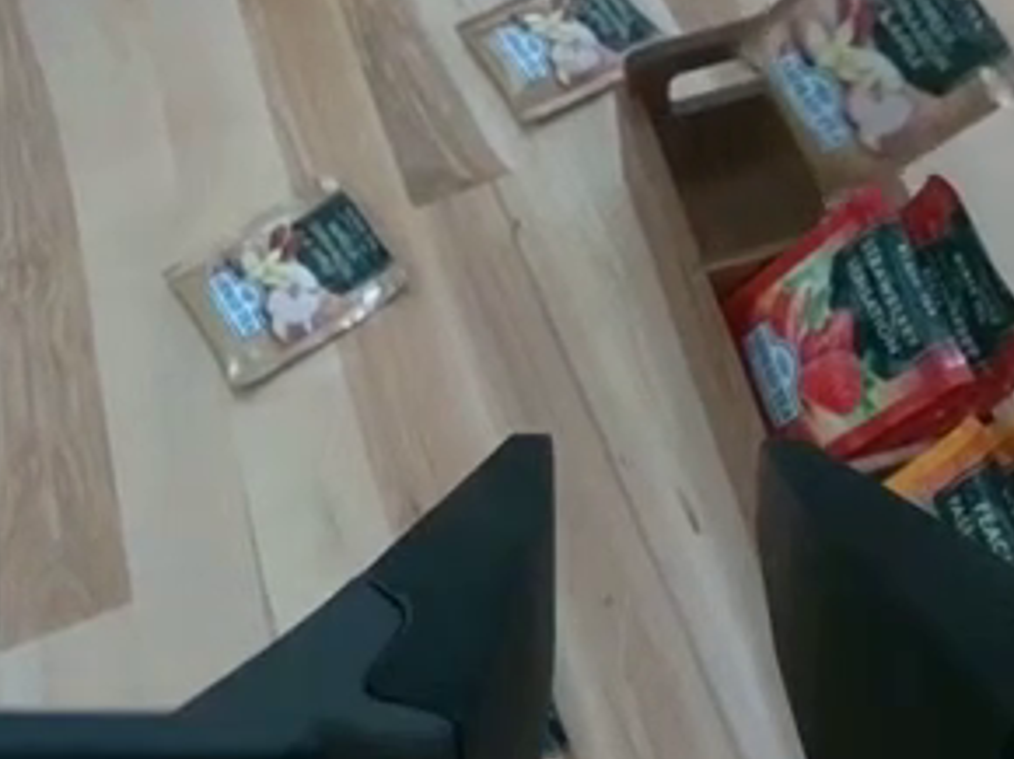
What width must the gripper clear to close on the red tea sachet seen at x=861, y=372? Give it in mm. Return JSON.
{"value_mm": 62}

